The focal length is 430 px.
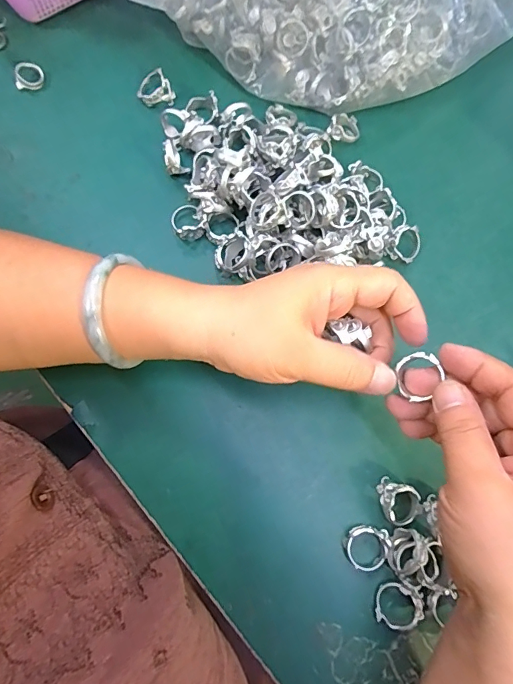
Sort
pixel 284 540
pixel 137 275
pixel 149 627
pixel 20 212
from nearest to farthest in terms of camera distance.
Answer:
pixel 149 627 < pixel 137 275 < pixel 284 540 < pixel 20 212

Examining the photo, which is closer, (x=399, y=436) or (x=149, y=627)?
(x=149, y=627)

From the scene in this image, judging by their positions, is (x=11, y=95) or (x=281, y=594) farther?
(x=11, y=95)

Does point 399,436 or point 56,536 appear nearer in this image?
point 56,536

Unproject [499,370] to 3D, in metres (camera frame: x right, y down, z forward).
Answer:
(0.113, 0.013, 0.200)

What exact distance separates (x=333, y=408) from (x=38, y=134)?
1.033ft

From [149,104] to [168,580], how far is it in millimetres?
343

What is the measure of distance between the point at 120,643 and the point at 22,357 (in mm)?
167

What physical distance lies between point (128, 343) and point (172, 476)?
100 mm

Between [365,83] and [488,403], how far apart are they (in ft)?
0.86

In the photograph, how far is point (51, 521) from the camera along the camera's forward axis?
0.21 m

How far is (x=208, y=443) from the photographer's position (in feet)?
0.95

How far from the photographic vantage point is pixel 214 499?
0.919ft

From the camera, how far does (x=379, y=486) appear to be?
278 millimetres

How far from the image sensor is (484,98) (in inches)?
14.02

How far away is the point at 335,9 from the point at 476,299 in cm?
23.8

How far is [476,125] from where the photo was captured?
351 mm

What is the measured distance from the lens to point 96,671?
0.17 m

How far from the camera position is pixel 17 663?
0.16 metres

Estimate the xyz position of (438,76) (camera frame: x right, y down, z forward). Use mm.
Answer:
(148, -215, 349)

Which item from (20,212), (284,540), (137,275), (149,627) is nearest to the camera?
(149,627)

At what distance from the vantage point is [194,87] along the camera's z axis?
0.36 m

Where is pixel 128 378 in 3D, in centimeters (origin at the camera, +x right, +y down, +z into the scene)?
(-8.7, 2.5, 29.3)
